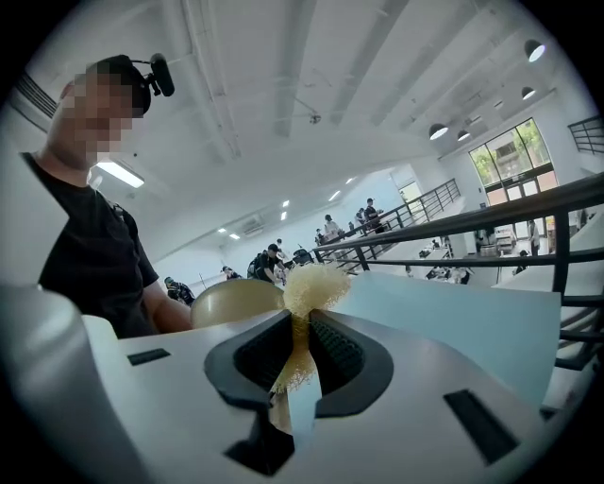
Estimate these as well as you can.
Along the optical axis, what's the offset from point (346, 302) to point (264, 115) in feet? Just the number.
=> 4.5
Along the optical axis, what's the offset from point (190, 145) to point (304, 130) in feet? Just the number.
=> 3.5
Along the optical axis, what's the offset from point (228, 196) to point (316, 172) in feet? Just the number.
=> 1.6
How far is point (370, 152) from where the picture was taken in feet? Just the number.
=> 11.4
Quick check: how far is point (304, 130) from point (190, 145) in feet? Just the number.
=> 8.3
Judging from the image, how far is point (264, 115) from point (370, 152) in feet? Just the number.
=> 9.9
What is the distance between point (346, 302) and point (316, 172), measured point to point in feet? Just the number.
=> 10.4
